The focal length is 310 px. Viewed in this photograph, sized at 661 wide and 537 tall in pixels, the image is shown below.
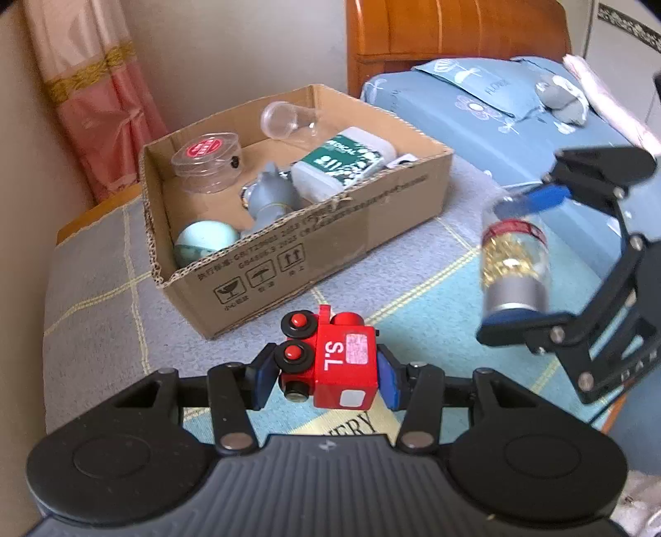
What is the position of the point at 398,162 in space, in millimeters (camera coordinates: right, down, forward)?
(60, -97, 245)

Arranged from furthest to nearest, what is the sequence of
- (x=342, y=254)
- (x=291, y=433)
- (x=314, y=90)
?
(x=314, y=90) > (x=342, y=254) > (x=291, y=433)

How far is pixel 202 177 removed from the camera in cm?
29.7

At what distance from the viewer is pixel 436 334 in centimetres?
21.9

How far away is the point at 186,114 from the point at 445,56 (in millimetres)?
972

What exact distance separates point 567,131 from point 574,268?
803mm

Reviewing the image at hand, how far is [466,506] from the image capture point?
0.128ft

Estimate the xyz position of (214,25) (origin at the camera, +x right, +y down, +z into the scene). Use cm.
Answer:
(-34.8, -77.5, 66.4)

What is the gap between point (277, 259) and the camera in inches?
7.97

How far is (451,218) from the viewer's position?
29.1 cm

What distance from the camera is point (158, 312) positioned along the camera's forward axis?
0.240 m

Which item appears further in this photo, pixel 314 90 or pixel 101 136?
pixel 101 136

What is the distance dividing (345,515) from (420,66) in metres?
1.181

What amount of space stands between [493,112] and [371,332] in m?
0.883

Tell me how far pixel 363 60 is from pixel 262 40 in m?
0.343

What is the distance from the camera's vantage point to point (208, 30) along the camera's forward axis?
668mm

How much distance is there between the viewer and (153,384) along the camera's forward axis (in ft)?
0.270

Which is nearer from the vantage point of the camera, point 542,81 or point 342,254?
point 342,254

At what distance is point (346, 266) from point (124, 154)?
24.94 inches

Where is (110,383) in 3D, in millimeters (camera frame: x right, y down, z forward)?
(-180, 88, 197)

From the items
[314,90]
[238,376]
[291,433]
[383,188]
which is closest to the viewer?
[238,376]

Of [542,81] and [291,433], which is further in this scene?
[542,81]

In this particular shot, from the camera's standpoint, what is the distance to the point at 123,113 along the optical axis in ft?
1.664
